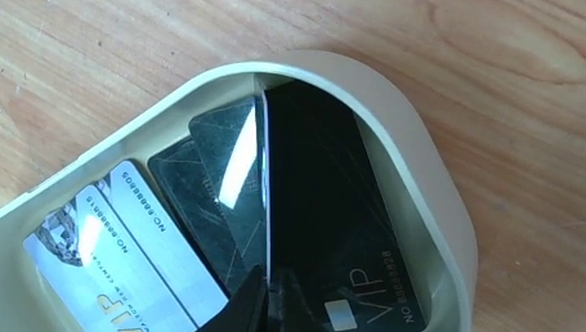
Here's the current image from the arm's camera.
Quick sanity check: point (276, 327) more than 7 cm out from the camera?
Yes
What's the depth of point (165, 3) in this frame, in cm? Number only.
18.0
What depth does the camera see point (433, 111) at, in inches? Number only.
6.2
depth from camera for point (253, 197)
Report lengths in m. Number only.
0.167
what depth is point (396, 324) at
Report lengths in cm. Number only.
16.5
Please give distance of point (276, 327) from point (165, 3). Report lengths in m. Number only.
0.121
